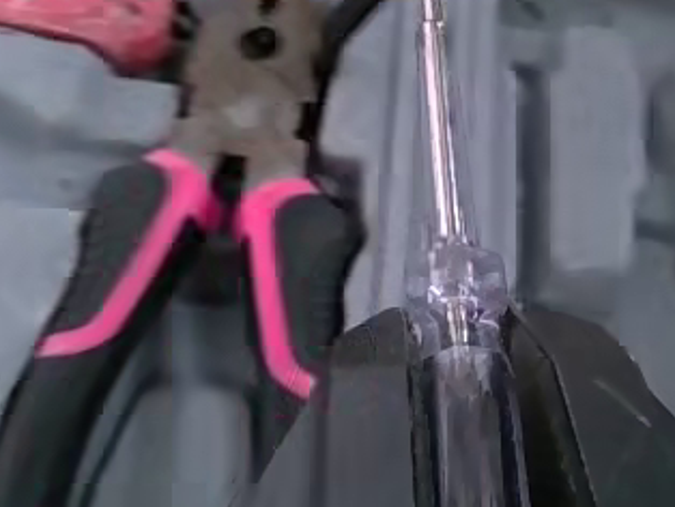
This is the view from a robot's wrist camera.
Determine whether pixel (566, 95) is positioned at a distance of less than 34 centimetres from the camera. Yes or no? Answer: Yes.
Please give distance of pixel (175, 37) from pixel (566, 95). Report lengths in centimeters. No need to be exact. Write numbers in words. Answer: Eight centimetres.
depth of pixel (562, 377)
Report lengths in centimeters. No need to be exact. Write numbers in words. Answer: Eight centimetres.
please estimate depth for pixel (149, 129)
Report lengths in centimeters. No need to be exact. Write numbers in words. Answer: Sixteen centimetres.
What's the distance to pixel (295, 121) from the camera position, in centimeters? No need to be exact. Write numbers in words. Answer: Sixteen centimetres.
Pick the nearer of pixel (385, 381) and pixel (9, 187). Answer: Pixel (385, 381).
